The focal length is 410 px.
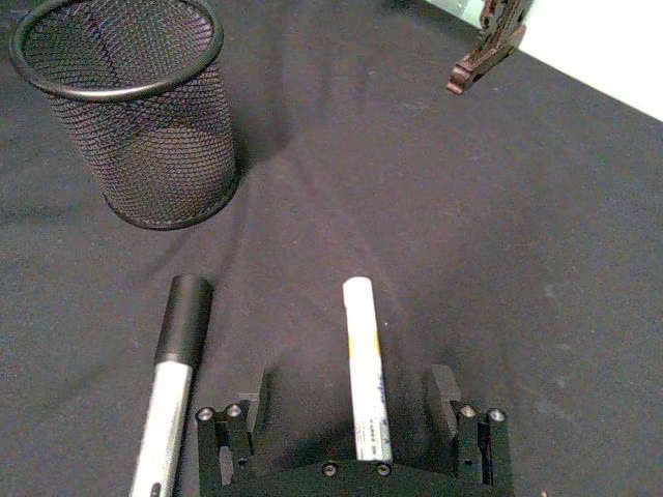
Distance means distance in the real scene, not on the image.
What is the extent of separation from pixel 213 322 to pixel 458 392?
125mm

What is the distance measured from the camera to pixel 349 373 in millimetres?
202

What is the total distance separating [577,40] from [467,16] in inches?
4.12

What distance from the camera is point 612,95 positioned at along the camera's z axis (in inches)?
13.42

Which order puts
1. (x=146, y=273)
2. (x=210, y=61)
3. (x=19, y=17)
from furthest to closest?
(x=19, y=17), (x=146, y=273), (x=210, y=61)

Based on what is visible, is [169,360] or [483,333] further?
[483,333]

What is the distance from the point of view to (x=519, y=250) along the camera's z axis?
0.248 meters

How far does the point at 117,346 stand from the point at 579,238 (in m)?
0.275

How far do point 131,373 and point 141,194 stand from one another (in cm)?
9.2

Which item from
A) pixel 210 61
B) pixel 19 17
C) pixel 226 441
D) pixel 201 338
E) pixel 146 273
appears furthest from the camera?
pixel 19 17

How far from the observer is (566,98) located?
0.336 metres

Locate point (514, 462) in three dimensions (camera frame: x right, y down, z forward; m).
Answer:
(0.085, 0.098, 0.185)

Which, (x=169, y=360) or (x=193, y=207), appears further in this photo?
(x=193, y=207)

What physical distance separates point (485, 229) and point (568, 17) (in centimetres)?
21.7

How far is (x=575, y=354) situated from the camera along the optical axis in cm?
21.4

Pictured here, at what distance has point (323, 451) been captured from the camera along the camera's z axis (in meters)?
0.182

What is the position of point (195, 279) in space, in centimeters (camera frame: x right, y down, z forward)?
(-6.8, 1.5, 20.8)

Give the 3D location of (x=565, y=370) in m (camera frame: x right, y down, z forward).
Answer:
(0.122, 0.063, 0.209)

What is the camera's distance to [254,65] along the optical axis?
0.330 m

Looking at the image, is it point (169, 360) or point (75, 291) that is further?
point (75, 291)

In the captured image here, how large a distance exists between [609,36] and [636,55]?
0.082 feet

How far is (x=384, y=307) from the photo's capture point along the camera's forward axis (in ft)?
0.728

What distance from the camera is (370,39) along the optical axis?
0.362m
